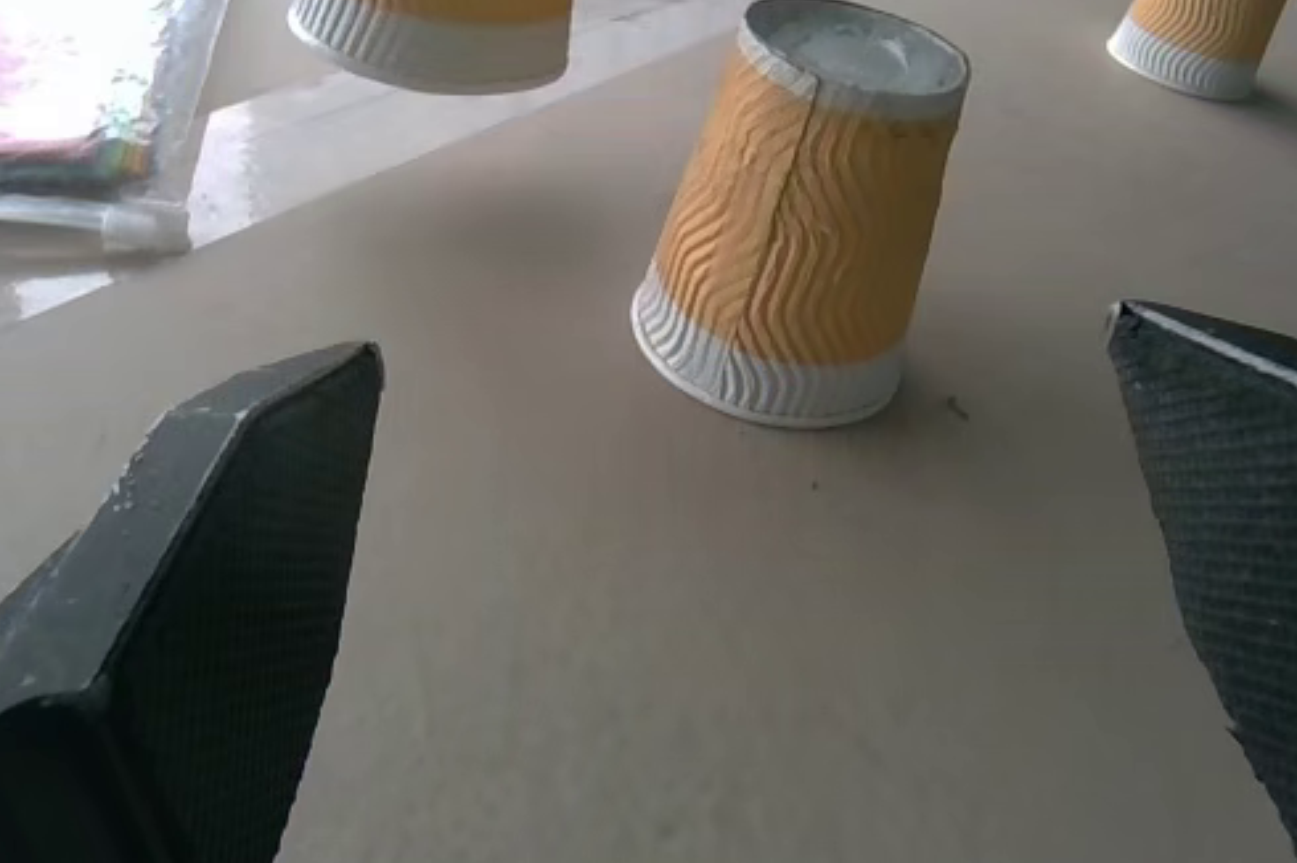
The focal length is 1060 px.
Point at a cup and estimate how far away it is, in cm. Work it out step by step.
Location: (776, 295)
Edges: (741, 417), (875, 13)
Size in pixels = √((875 - 741)² + (417 - 13)²) = 426 px
Physical size ≈ 9.7 cm
Distance = focal length × physical size / size in pixels = 1060 × 9.7 / 426 = 24.1 cm
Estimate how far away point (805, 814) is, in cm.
16.4
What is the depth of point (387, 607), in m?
0.18
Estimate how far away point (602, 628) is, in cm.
18.6
